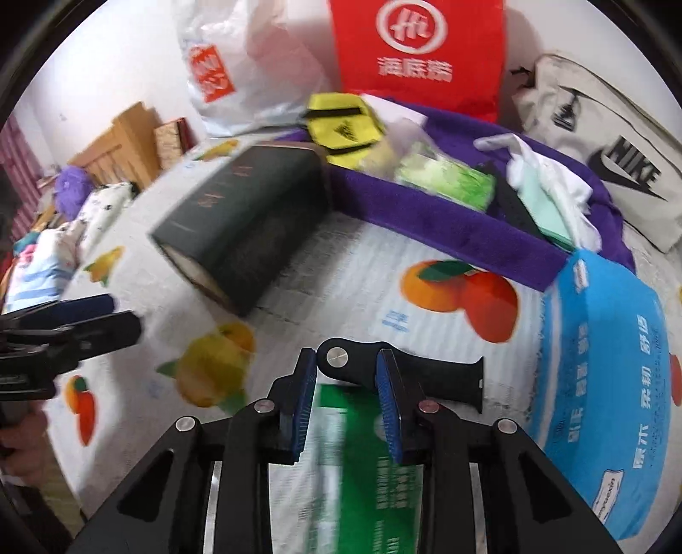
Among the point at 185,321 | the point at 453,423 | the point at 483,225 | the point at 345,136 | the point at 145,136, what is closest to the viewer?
the point at 453,423

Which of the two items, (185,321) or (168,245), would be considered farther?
(185,321)

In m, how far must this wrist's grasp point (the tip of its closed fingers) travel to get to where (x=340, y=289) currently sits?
0.06

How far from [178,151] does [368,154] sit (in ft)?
2.39

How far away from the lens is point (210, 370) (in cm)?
14.6

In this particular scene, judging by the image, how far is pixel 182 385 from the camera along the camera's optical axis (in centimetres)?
13.9

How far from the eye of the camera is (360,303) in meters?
0.16

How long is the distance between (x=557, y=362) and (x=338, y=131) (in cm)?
25.5

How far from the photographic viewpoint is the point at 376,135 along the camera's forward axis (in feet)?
0.74

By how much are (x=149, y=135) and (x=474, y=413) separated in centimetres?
102.3

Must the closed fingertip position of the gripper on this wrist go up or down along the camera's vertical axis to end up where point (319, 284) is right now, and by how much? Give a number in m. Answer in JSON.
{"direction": "up", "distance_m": 0.041}

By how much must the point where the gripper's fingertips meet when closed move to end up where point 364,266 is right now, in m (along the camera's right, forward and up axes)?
(0.011, 0.050, 0.053)

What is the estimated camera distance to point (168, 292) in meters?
0.19

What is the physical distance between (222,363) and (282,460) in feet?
0.34

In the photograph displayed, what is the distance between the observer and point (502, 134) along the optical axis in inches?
9.37

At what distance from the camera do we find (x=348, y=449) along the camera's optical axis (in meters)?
0.11

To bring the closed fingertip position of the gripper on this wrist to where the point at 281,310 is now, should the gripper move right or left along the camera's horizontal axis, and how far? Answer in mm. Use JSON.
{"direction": "left", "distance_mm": 43}

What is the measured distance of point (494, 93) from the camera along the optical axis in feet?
0.71

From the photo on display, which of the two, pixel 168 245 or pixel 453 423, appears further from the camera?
pixel 168 245

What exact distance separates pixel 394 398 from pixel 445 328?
8.2 centimetres

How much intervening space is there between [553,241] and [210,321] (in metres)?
0.28

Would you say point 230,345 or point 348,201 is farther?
point 348,201

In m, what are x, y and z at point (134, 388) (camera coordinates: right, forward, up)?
(-0.158, 0.137, -0.073)

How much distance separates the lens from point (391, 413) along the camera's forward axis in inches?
3.02

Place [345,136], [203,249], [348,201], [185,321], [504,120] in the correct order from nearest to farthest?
1. [203,249]
2. [185,321]
3. [348,201]
4. [345,136]
5. [504,120]

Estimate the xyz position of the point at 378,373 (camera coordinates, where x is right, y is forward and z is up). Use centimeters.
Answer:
(1.4, 11.5, -3.8)

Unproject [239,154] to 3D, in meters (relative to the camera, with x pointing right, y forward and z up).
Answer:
(-0.086, 0.177, 0.108)
